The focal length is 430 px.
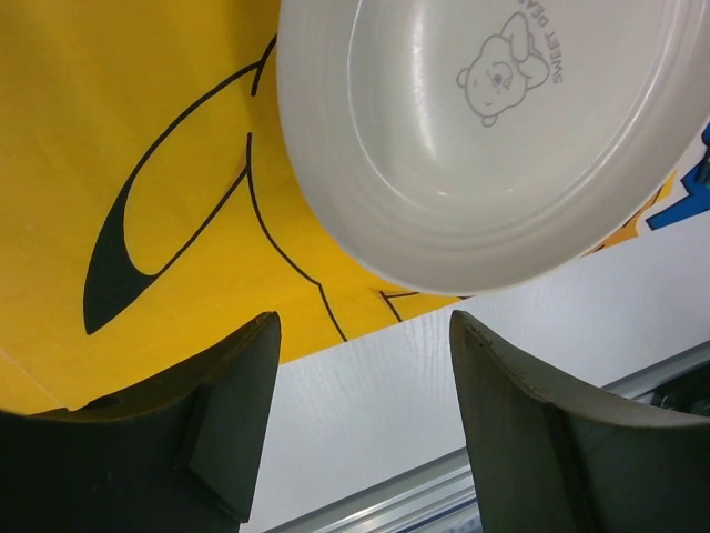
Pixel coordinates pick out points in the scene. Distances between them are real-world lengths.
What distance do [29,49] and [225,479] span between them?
0.451ft

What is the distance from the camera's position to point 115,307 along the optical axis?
18.6 cm

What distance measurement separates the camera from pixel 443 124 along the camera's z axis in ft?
0.601

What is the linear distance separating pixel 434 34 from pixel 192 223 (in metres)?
0.120

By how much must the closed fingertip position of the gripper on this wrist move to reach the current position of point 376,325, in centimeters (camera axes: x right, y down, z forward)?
(0.8, 1.4, 9.5)

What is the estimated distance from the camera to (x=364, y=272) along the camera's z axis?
22.0 cm

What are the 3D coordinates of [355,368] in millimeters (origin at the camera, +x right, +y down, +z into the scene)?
(-3, 60, 259)

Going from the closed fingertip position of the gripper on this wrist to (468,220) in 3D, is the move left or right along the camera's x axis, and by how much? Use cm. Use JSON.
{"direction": "right", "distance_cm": 5.3}

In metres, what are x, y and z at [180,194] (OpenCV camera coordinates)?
(-0.070, -0.028, 0.169)

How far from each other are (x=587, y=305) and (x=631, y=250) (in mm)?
47

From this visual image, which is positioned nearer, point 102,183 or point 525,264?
point 102,183

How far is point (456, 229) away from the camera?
8.45 inches

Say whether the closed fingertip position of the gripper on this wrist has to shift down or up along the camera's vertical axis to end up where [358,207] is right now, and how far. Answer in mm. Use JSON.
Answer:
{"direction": "up", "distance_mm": 44}

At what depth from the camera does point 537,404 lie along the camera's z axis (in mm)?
73

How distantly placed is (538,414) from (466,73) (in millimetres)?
145

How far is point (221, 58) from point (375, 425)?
243 millimetres

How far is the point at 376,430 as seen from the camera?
0.992 ft

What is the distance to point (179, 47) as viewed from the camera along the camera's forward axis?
0.141 metres

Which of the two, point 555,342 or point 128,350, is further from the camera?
point 555,342

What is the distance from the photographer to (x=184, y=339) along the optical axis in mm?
208

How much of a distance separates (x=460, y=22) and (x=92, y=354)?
21.0 centimetres

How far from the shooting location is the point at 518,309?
0.909 ft

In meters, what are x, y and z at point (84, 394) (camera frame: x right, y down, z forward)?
(-0.133, 0.061, 0.207)

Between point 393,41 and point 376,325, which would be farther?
point 376,325

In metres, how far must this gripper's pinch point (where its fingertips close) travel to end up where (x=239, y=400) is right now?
0.056

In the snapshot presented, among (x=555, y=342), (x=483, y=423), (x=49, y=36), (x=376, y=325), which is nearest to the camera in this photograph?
(x=483, y=423)

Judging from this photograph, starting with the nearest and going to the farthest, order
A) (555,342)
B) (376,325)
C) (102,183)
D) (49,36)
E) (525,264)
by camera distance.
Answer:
(49,36) < (102,183) < (525,264) < (376,325) < (555,342)
